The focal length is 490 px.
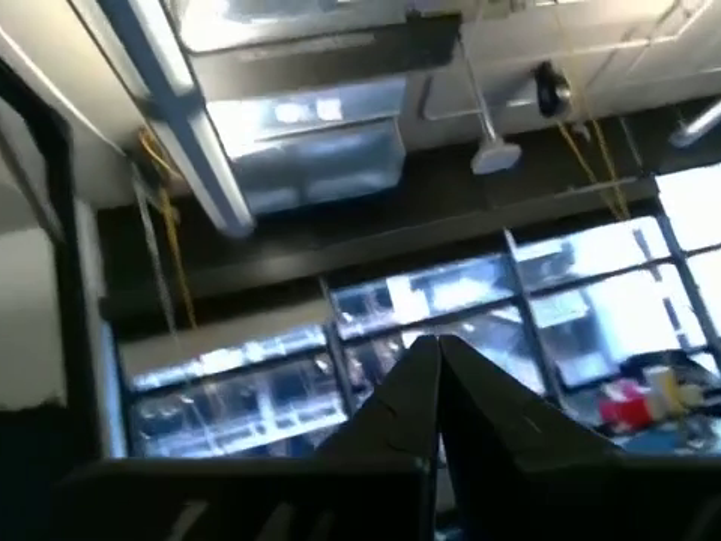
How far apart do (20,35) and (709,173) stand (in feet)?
15.147

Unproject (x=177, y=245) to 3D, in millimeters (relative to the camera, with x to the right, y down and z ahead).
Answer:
(-1350, -184, 3733)

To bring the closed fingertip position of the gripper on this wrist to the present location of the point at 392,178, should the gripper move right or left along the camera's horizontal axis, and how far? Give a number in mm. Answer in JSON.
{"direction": "right", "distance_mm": 221}

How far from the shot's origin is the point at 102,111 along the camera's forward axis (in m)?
2.817

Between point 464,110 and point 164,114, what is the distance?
2.191 metres

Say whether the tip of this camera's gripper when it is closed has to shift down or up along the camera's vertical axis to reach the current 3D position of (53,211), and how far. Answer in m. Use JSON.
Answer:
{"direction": "up", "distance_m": 0.112}

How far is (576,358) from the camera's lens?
11.838 ft

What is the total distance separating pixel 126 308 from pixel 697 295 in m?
4.330

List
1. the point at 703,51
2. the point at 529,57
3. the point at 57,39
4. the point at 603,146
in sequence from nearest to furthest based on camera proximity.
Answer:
the point at 57,39
the point at 529,57
the point at 703,51
the point at 603,146

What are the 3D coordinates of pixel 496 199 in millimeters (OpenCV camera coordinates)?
(1057, -552, 3739)

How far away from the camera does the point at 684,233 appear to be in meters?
3.726

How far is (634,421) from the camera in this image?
8.535 ft

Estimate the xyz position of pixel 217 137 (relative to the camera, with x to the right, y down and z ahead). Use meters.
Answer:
(-0.598, -0.558, 2.099)

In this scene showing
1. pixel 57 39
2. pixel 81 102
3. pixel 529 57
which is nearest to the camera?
pixel 57 39

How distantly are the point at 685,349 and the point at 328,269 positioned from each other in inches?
109.77

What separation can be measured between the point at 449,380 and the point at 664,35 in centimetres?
374.6

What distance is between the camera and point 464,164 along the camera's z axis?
3.795 m

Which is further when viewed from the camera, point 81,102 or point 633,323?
point 633,323

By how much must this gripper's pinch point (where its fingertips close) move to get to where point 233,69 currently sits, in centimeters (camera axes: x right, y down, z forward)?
(-58.4, -92.1, 213.1)

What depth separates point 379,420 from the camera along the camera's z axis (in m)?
0.068

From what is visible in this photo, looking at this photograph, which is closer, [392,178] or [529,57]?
[529,57]

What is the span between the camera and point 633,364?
355.8cm

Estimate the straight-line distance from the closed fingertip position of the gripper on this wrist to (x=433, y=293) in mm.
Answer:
3680

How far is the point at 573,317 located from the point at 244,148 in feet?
8.734

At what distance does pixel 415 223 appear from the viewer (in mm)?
3714

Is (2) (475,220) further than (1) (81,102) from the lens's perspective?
Yes

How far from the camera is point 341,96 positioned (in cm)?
259.8
